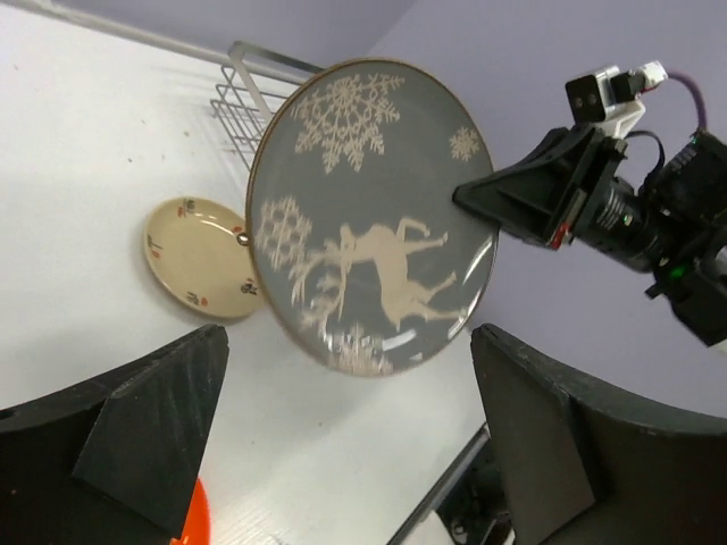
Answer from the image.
Which way is the grey plate at <375, 216>, left or right of the gripper jaws?
Answer: Easy: right.
Would the hand remain short of the grey plate at <375, 216> following a 7 inches forward move along its axis? Yes or no?
Answer: no
